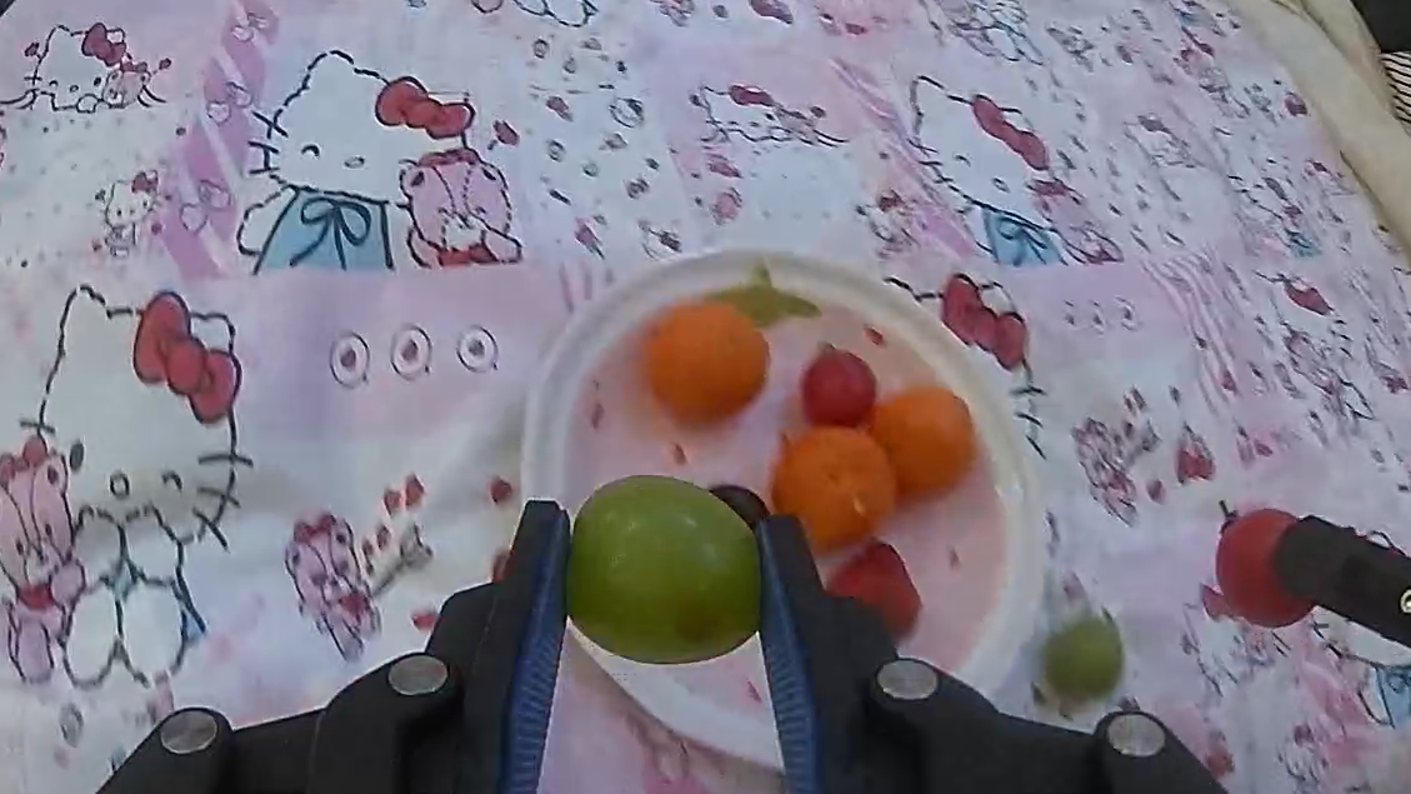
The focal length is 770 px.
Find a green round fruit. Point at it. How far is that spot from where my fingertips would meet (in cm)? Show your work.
Where the fingertips would meet: pixel (657, 538), depth ≈ 13.1 cm
Green round fruit: pixel (664, 564), depth ≈ 10.7 cm
Forward = object depth - fingertip depth = 10.7 - 13.1 = -2.4 cm
Right of the fingertips ≈ 0.1 cm
Down from the fingertips ≈ -0.2 cm
Total distance = √(forward² + right² + down²) = √((-2.4)² + 0.1² + (-0.2)²) = 2.4 cm
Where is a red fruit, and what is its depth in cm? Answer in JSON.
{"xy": [872, 575], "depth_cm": 23.7}
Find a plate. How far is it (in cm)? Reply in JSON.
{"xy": [594, 423], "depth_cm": 26.2}
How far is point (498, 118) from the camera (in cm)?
32.2
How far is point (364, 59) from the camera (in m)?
0.323
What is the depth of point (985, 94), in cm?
42.5
